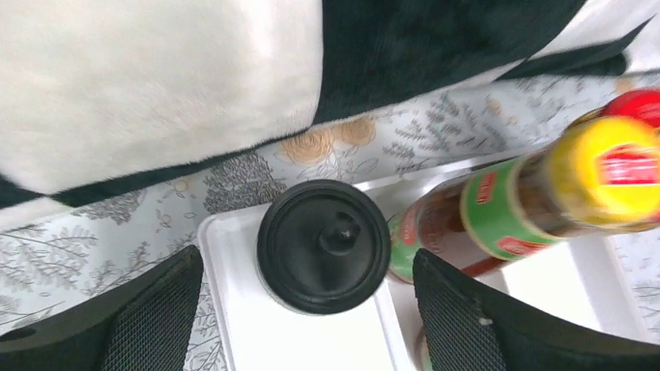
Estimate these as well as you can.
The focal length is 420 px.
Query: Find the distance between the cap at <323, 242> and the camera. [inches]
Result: about 6.8 inches
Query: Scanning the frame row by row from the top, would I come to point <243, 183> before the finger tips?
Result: yes
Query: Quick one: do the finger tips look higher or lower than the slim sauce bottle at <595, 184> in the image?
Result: lower
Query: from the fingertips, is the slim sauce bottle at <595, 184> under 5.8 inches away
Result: yes
